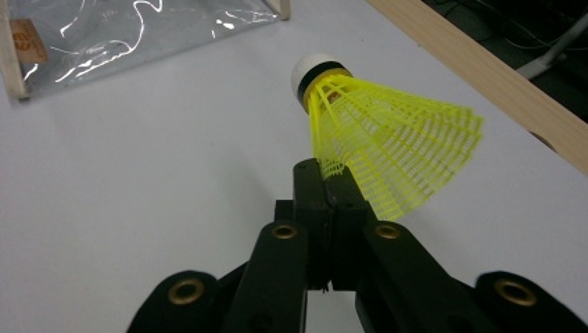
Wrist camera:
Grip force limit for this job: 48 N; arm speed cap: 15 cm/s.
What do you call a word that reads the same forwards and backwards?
It is called a palindrome.

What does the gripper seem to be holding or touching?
It appears to be holding a yellow shuttlecock by its netted skirt.

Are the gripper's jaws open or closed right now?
The jaws are closed, with their tips together.

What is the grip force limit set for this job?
The grip force limit is 48 N.

Estimate the camera's range to the shuttlecock at (377, 136). In cm, please. Answer in JSON.
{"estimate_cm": 11.5}

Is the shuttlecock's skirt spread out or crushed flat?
The skirt is spread out in a fan shape.

